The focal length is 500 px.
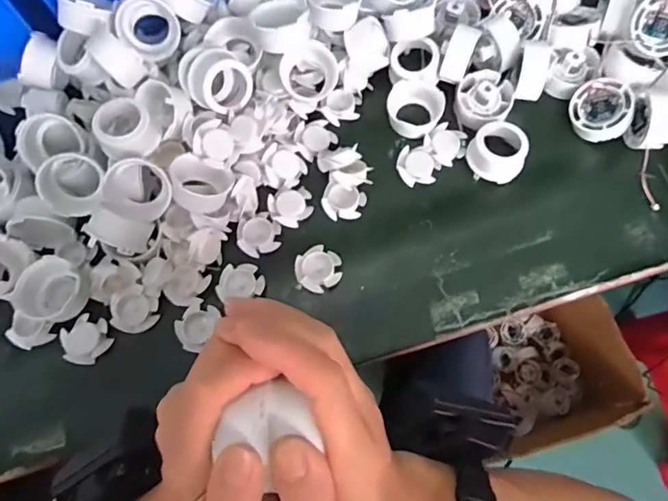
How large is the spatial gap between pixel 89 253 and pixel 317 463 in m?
0.34

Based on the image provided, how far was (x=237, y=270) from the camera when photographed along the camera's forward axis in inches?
17.72

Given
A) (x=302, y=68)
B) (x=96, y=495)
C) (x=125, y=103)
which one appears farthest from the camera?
(x=302, y=68)

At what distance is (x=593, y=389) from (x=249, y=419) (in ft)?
3.20

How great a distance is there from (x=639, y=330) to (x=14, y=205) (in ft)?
3.79

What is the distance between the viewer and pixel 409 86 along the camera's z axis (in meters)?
0.49

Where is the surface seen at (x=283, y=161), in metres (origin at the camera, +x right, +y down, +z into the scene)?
(-0.046, -0.082, 0.462)

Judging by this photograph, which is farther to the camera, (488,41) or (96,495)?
(488,41)

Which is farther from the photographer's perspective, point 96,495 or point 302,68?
point 302,68

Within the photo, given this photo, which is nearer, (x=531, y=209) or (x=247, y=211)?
(x=247, y=211)

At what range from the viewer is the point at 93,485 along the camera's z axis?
290 mm

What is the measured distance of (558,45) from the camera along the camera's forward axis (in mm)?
488

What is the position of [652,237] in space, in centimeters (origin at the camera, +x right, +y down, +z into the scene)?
(28.9, -1.2, 44.3)

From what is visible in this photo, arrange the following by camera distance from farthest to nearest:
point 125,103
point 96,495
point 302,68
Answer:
point 302,68
point 125,103
point 96,495

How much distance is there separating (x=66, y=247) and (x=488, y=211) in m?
0.41

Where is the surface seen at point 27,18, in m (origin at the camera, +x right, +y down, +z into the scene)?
(-0.283, -0.215, 0.474)

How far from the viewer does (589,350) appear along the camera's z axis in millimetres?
974

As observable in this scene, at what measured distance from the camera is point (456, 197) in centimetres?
47.4

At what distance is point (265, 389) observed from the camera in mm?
222

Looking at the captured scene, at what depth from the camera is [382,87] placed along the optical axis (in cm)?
51.0

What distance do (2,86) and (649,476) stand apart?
1.29 metres

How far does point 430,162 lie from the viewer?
18.76 inches

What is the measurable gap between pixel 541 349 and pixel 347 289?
791mm
